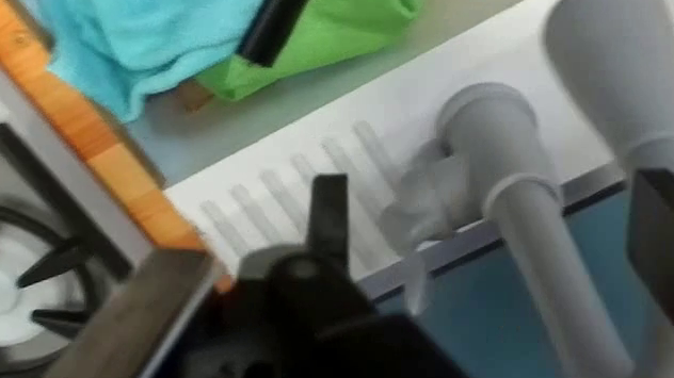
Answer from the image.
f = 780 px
The spot at [66, 237] is how far from the camera, in millimetres?
389
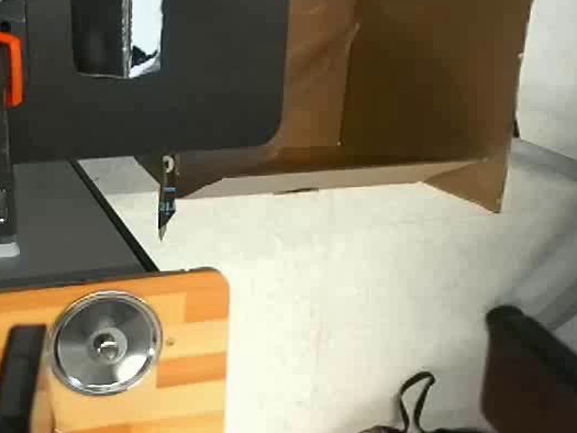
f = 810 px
The spot at [65, 344] is how far from the camera, in millimetres?
625
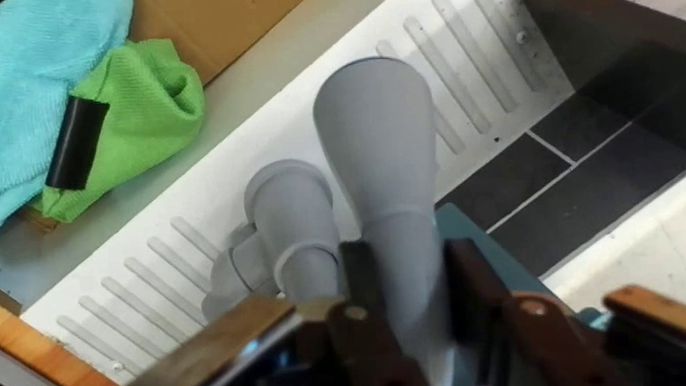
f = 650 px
The spot at [498, 15] is how far from the camera, in millimetres?
342
